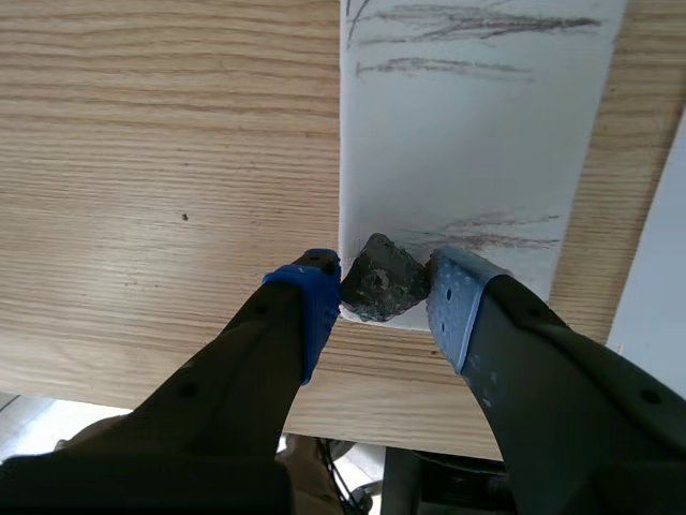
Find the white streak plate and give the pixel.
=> (473, 140)
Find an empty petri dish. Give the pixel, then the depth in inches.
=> I don't see any empty petri dish in this image.
